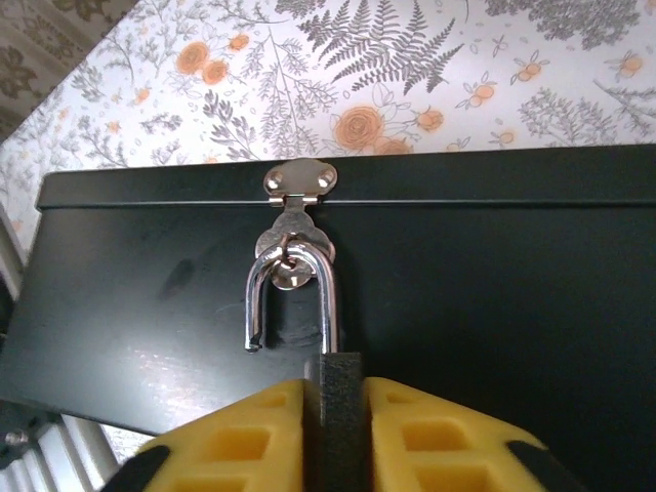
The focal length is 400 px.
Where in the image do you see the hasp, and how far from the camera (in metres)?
(297, 190), 0.116 metres

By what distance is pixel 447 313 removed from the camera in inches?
3.81

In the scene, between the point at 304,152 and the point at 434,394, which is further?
the point at 304,152

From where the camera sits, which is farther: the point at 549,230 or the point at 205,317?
the point at 205,317

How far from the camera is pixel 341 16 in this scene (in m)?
0.368

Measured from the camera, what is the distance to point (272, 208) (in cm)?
12.1

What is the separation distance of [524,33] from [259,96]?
0.743 feet

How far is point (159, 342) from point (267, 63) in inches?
13.02

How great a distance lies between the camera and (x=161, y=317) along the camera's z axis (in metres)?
0.124

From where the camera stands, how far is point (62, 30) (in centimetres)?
51.3

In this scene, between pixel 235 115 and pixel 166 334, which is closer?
pixel 166 334

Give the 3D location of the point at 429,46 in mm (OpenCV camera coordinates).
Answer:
(82, -164, 328)

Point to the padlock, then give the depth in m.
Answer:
(333, 367), 0.077 m

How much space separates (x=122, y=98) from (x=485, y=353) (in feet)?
1.555

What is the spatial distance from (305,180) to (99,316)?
0.084m

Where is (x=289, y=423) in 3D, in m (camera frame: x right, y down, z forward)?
(-0.007, 0.031, 0.070)

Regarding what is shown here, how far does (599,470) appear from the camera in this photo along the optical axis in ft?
0.259

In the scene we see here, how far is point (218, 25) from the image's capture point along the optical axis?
42.0 centimetres

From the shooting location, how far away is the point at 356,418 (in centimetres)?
7.3

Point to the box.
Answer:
(492, 277)

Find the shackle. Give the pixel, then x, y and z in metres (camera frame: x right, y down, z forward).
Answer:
(331,302), at (0.000, 0.014, 0.100)
